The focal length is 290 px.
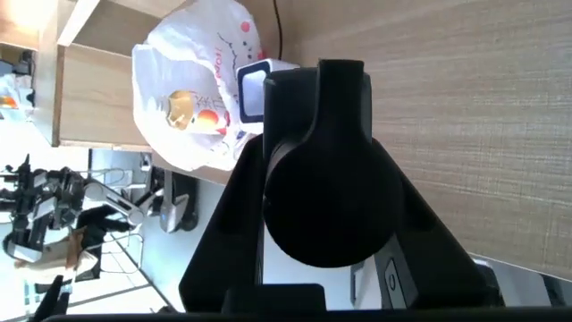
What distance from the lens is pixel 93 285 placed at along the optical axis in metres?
2.778

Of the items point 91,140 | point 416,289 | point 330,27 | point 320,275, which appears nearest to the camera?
point 416,289

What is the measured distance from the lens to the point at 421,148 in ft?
1.071

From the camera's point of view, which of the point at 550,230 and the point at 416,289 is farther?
the point at 550,230

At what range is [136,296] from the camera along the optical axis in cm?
264.0

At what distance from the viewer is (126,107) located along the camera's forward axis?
89.8cm

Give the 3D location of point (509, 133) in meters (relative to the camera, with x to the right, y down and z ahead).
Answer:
(0.209, -0.025, 0.267)

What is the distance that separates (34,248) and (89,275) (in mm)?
1645

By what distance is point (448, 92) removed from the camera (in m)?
0.308

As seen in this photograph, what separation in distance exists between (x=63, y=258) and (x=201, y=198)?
1472 millimetres

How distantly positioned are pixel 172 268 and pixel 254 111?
7.727 ft

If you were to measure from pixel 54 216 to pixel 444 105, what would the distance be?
1.925 m

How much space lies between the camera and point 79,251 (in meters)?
2.566

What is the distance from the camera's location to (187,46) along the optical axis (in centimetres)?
49.6

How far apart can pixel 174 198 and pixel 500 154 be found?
1.980m

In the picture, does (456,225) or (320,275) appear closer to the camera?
(456,225)

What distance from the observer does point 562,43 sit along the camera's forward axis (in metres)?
0.244

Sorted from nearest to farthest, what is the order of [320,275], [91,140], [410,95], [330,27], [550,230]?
[550,230] → [410,95] → [330,27] → [91,140] → [320,275]

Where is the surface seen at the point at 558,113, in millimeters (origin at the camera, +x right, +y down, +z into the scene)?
(231, -40, 244)

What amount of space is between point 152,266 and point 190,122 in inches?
108.08

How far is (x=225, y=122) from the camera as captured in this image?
51.0 cm

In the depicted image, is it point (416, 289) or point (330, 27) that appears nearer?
point (416, 289)

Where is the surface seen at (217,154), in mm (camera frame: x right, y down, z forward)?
(-117, -11, 513)
